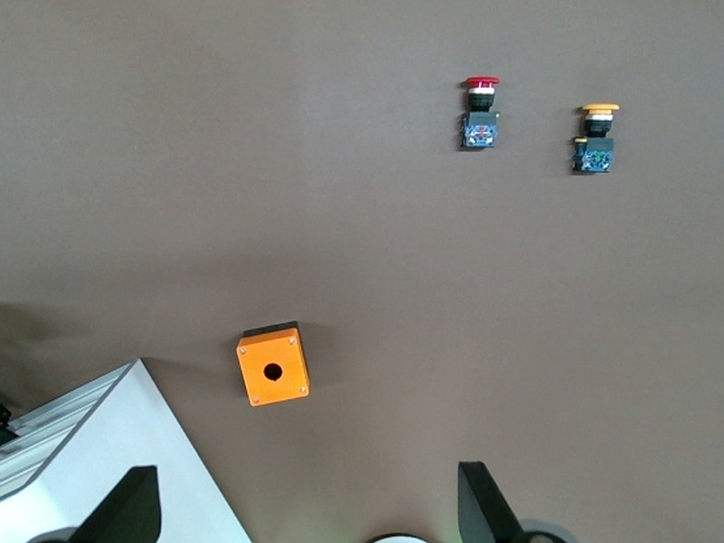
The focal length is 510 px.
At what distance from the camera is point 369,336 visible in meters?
0.66

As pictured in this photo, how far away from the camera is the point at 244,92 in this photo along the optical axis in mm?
585

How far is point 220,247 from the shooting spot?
618 millimetres

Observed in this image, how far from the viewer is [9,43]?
1.821 feet

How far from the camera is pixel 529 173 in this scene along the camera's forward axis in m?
0.63

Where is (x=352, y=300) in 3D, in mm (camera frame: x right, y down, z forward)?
(-12, 37, 644)

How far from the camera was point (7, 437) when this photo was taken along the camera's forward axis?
0.55m

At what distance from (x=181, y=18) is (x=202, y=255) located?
26.9 centimetres

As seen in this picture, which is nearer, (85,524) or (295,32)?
(85,524)

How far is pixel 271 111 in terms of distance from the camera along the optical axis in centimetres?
59.2

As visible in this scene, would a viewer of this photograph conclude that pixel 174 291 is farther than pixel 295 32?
Yes

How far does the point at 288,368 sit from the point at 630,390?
0.47 metres

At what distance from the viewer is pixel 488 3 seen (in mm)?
586

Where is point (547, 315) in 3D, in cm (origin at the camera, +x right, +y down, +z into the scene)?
(24.2, 5.9, 66.8)

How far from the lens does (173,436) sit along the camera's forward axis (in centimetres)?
62.0

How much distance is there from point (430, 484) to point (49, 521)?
488mm

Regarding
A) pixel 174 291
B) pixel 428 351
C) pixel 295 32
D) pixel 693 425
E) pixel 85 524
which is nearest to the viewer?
pixel 85 524

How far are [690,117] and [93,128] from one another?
0.71 metres

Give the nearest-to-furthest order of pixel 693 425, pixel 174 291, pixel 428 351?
pixel 174 291 < pixel 428 351 < pixel 693 425

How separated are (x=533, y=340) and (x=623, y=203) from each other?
0.20 metres

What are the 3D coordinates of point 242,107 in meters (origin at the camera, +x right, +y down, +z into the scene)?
(-0.139, -0.190, 0.588)

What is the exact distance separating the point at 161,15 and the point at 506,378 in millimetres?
611

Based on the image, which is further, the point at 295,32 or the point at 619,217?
the point at 619,217
